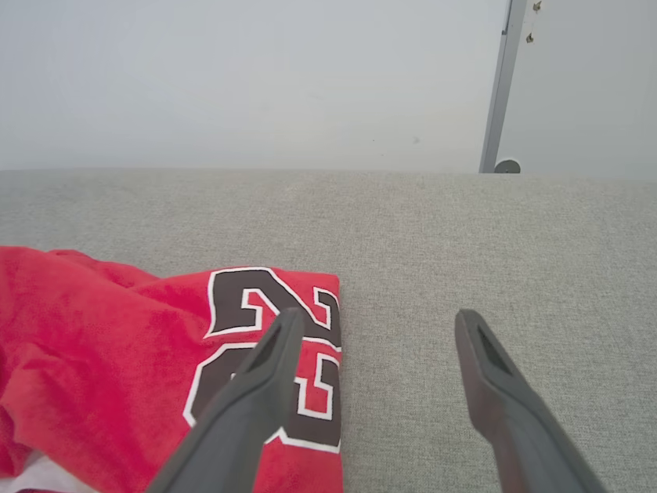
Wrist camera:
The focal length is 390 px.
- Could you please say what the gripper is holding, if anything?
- It isn't holding anything.
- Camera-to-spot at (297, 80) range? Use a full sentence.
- Seen from the camera, the spot at (297, 80) lies at a depth of 22.0 inches.
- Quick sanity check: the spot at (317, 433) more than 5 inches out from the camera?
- yes
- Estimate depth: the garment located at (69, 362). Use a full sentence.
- From the viewpoint of this photo, the garment located at (69, 362) is 7.8 inches away.
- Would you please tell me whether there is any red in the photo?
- Yes, there is.
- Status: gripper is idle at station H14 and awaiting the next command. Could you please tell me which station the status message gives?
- The status message gives station H14.
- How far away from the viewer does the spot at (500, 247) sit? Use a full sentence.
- The range from the camera to the spot at (500, 247) is 11.5 inches.
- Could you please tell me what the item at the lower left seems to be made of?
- It seems to be made of soft fabric.
